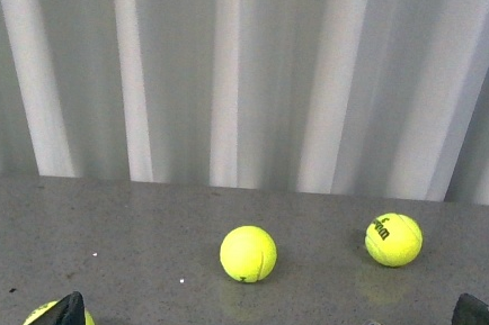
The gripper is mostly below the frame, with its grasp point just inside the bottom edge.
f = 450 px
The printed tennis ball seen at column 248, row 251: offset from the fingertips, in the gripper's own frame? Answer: 20 mm to the right / 222 mm down / 352 mm forward
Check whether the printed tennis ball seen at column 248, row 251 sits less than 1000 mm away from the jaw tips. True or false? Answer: true
